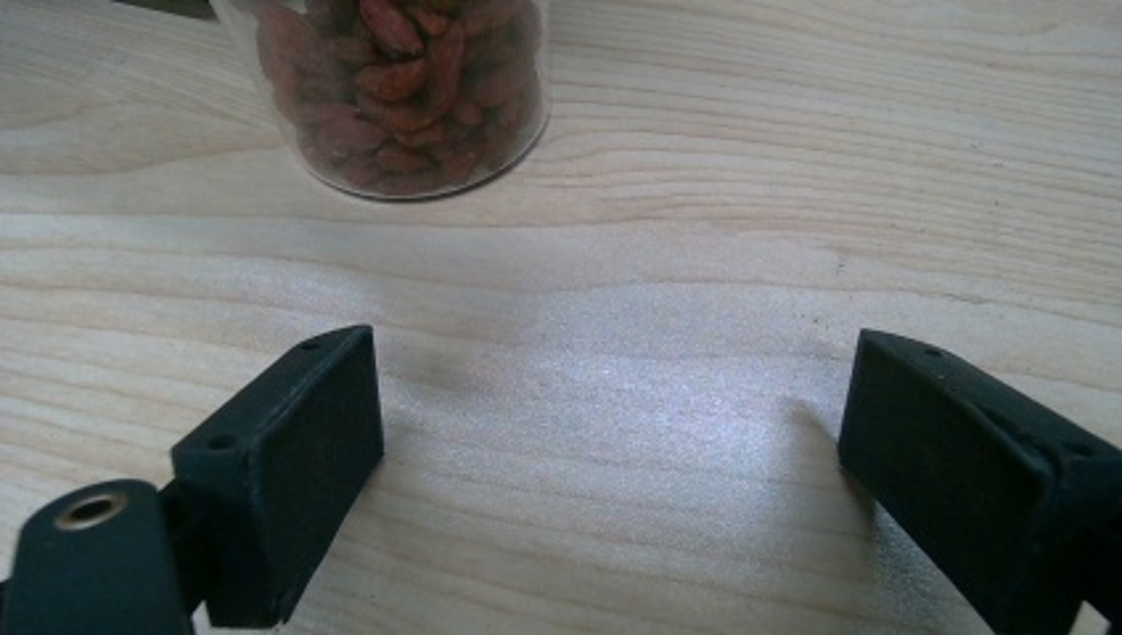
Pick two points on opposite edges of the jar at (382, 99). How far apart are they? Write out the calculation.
True size ≈ 5.6 cm
Edge pixels: (268, 99), (546, 99)
Size in pixels = 546 - 268 = 278 px
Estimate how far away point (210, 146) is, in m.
0.135
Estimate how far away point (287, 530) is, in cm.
6.4
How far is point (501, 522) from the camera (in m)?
0.095
